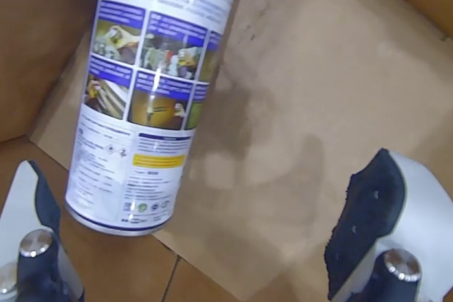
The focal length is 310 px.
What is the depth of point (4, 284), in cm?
8.1
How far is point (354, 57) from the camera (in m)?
0.179
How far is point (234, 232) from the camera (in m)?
0.223
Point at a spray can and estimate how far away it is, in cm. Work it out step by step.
Pixel: (150, 76)
Edge pixels: (95, 15), (223, 39)
Span in the image = √((223 - 95)² + (39 - 15)²) = 130 px
Real span ≈ 6.0 cm
Distance = focal length · real span / span in the image = 310 · 6.0 / 130 = 14.3 cm
